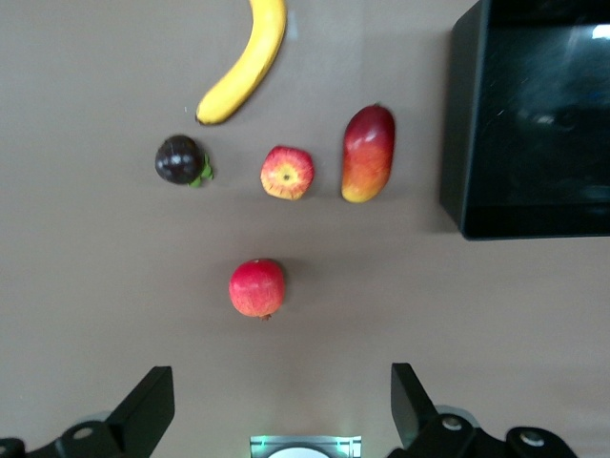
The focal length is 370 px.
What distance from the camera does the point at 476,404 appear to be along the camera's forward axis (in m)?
0.614

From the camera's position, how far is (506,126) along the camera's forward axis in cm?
47.4

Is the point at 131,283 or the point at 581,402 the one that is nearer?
the point at 131,283

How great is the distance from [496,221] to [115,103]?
50.5 cm

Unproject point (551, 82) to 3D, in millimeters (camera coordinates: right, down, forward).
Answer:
(302, -187, 455)

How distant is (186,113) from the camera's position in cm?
47.6

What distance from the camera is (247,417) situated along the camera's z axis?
63.4 centimetres

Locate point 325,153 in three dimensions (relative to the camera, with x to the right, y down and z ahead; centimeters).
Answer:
(2.3, -10.6, 48.9)

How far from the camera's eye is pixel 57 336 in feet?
1.934

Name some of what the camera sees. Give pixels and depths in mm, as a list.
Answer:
- banana (245, 66): 423 mm
- dark red-and-yellow mango-like fruit (366, 154): 436 mm
- red pomegranate (256, 287): 488 mm
- small dark purple fruit (179, 159): 444 mm
- black box (457, 124): 423 mm

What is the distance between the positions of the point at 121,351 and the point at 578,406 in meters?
0.759

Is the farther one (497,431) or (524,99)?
(497,431)

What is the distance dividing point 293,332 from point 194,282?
169mm

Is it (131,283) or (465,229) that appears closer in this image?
(465,229)

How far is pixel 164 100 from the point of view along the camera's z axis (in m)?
0.472

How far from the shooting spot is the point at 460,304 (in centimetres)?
55.5

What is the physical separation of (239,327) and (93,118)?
358mm

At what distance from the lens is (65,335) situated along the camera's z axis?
589mm
